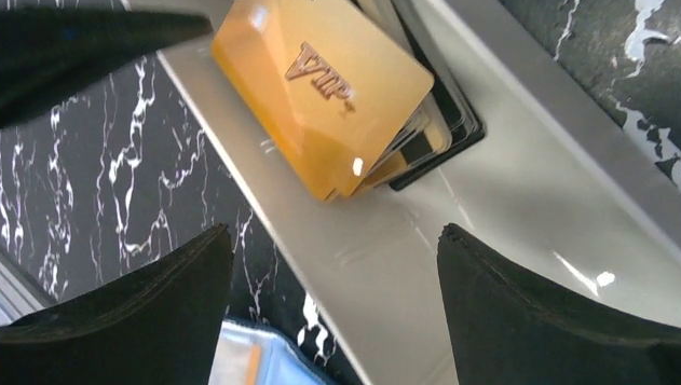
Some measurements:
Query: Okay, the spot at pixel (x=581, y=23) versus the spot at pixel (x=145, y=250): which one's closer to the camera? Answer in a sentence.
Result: The spot at pixel (x=581, y=23) is closer to the camera.
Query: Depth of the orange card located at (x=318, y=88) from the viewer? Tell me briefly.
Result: Approximately 16.8 cm.
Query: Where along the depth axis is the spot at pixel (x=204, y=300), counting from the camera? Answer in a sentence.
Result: That's 11.9 cm.
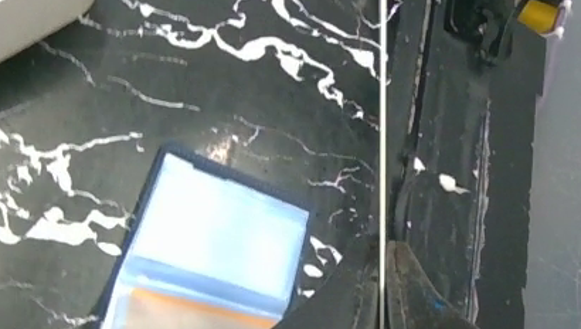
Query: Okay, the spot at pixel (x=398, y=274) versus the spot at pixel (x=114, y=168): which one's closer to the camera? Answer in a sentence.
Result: The spot at pixel (x=398, y=274) is closer to the camera.
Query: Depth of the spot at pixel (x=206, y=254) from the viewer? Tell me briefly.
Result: Approximately 35.8 cm.
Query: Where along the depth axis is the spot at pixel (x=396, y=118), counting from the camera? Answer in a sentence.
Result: That's 45.9 cm.
